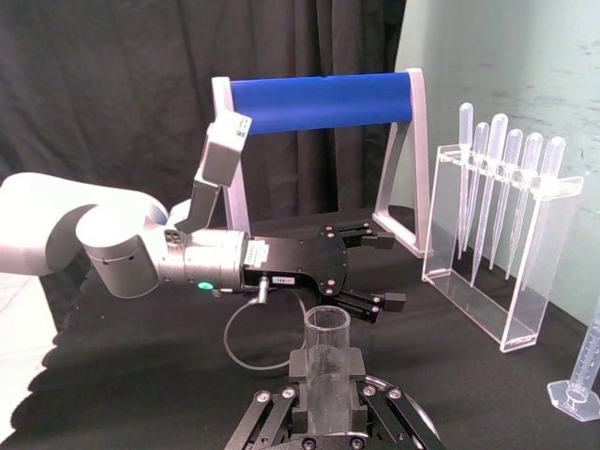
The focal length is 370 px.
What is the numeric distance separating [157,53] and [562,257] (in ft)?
3.71

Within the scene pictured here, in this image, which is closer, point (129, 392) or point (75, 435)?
point (75, 435)

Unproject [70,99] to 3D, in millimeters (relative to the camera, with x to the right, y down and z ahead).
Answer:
(-692, -390, 1087)

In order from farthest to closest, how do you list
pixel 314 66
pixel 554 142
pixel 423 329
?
pixel 314 66, pixel 423 329, pixel 554 142

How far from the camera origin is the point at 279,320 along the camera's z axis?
1.482 feet

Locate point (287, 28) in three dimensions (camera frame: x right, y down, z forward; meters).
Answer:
(-0.042, -0.514, 0.931)

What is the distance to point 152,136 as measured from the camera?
1134 millimetres

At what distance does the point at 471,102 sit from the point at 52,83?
3.863 feet

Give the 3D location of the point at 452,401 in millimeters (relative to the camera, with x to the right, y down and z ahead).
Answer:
(137, 157, 337)

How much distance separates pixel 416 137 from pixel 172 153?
0.85m

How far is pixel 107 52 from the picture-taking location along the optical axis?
1.03 m

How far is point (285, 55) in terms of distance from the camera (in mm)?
958

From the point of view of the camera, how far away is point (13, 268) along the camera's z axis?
337 millimetres

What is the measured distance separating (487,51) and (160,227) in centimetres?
87.5

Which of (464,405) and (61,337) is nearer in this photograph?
(464,405)

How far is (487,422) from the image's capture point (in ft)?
1.04

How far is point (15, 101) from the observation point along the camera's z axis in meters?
1.08

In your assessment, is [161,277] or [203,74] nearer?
[161,277]

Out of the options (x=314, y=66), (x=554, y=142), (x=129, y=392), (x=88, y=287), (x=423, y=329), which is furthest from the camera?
(x=314, y=66)

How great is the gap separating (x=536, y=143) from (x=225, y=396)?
374mm

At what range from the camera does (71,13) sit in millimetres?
998

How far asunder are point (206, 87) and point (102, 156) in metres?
0.40

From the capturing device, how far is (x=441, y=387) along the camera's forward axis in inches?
13.85
